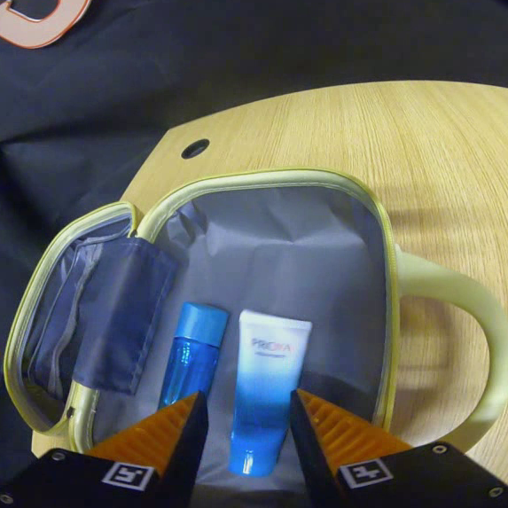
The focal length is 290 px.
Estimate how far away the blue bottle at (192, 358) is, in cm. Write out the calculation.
True size ≈ 3.8 cm
Edges: (170, 353), (215, 364)
Size in the image = √((215 - 170)² + (364 - 353)²) = 46 px
Depth = focal length · true size / size in the image = 290 · 3.8 / 46 = 24.0 cm
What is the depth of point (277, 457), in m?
0.157
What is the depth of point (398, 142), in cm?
26.7
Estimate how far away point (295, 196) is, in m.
0.215
